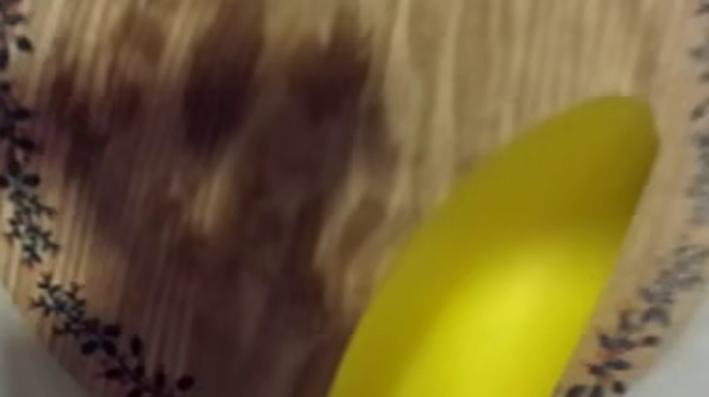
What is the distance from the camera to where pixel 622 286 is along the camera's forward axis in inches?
10.68

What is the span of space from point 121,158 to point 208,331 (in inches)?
2.94

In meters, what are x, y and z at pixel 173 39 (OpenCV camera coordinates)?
(-0.067, -0.059, 0.257)

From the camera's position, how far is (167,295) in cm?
27.1

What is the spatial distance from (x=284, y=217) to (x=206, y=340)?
0.058m

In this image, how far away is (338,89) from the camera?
26.3 centimetres

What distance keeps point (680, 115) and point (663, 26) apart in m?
0.036

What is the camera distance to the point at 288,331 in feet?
0.903

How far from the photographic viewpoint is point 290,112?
0.863ft

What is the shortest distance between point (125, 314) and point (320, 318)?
0.253 feet

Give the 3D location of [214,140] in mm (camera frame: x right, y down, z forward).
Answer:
(-52, -22, 264)

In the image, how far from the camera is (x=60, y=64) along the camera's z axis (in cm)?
25.5

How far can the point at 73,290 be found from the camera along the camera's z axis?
26.7 centimetres

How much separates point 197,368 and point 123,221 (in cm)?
6.5

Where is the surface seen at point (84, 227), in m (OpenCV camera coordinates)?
(-0.105, 0.011, 0.265)

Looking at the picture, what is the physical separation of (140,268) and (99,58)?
0.082m

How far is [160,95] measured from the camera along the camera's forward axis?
0.260m

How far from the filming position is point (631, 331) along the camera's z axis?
0.892 ft
